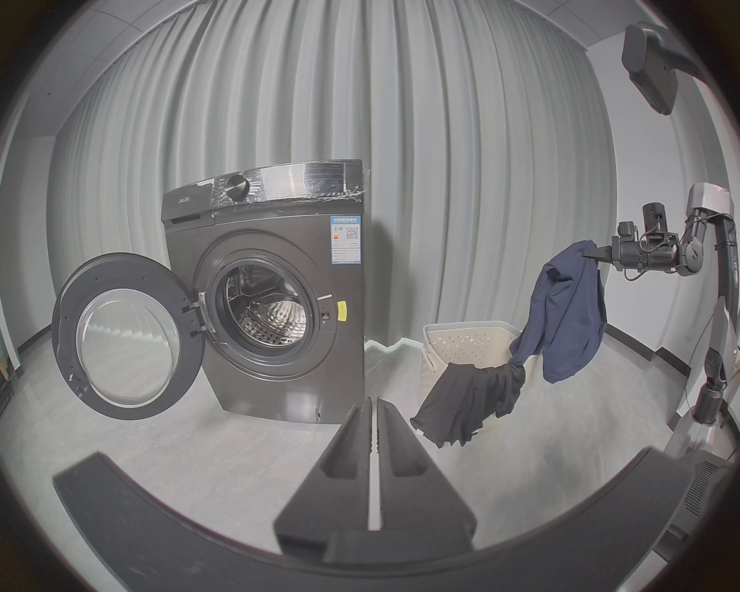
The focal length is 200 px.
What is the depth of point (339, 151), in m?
0.841
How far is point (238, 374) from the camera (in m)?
0.576
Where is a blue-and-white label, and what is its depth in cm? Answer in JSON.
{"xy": [345, 227], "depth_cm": 43.9}
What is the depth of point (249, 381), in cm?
58.6
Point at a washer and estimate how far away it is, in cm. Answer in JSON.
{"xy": [258, 301], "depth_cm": 81.9}
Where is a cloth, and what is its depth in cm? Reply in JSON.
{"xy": [468, 393], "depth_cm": 46.0}
